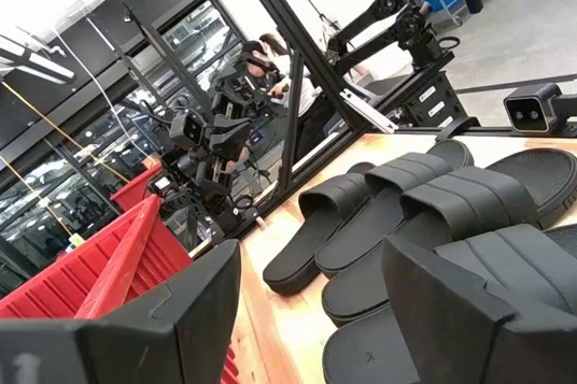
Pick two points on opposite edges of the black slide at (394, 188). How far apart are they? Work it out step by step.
True size ≈ 24.0 cm
Endpoints: (316, 255), (452, 141)
Apparent size = √((452 - 316)² + (255 - 141)²) = 177 px
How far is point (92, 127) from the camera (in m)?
4.58
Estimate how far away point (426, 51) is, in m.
0.82
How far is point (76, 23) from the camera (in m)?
4.50
